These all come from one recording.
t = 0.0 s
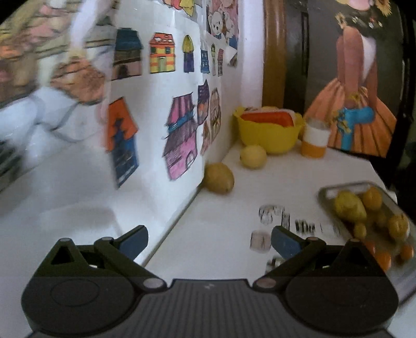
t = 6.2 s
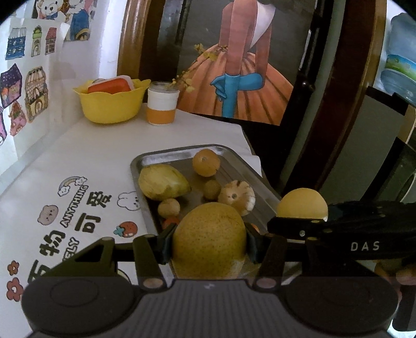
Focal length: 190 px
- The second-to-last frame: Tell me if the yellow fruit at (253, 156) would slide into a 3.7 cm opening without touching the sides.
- No.
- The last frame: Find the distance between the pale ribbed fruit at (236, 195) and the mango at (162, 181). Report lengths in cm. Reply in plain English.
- The real-world distance between the pale ribbed fruit at (236, 195) and the mango at (162, 181) is approximately 9.8 cm.
